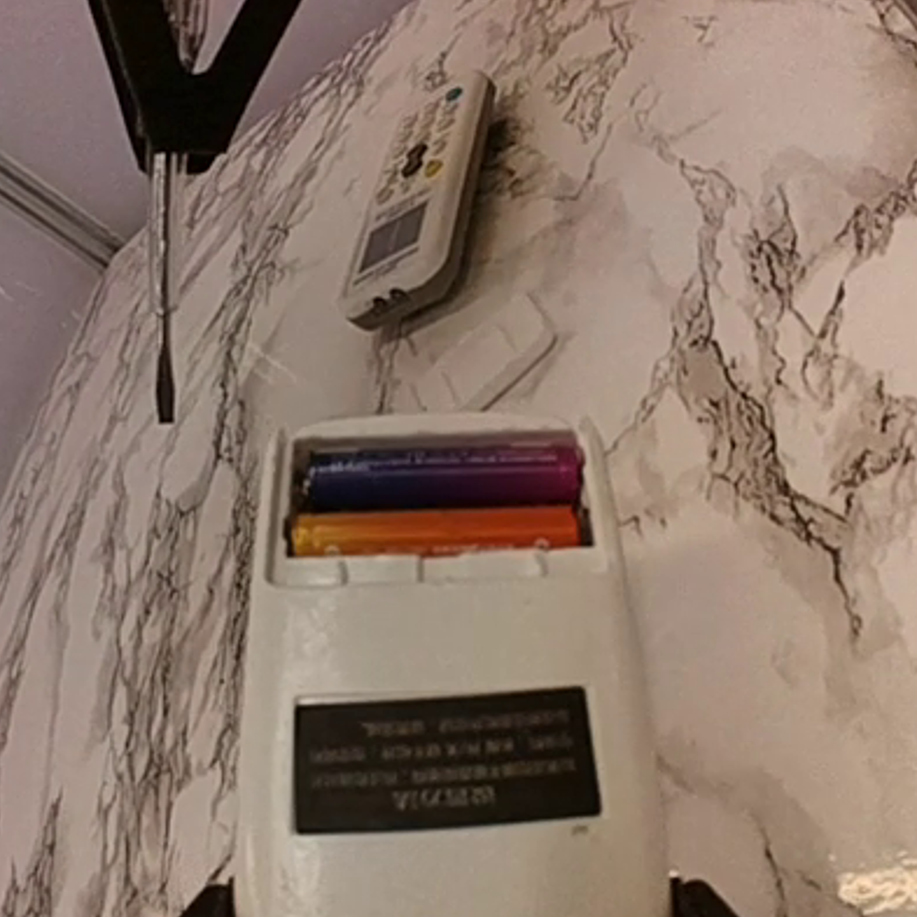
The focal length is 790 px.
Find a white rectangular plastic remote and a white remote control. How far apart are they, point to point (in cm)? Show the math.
White rectangular plastic remote: pixel (453, 871), depth ≈ 8.5 cm
White remote control: pixel (407, 260), depth ≈ 25.3 cm
Gap in the image plane ≈ 12.7 cm
Depth gap = 25.3 - 8.5 = 16.8 cm
Straight-line distance = √(gap in the image plane² + depth gap²) = √(12.7² + 16.8²) = 21.1 cm
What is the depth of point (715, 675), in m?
0.144
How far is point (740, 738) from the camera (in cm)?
13.5
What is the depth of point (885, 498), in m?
0.135
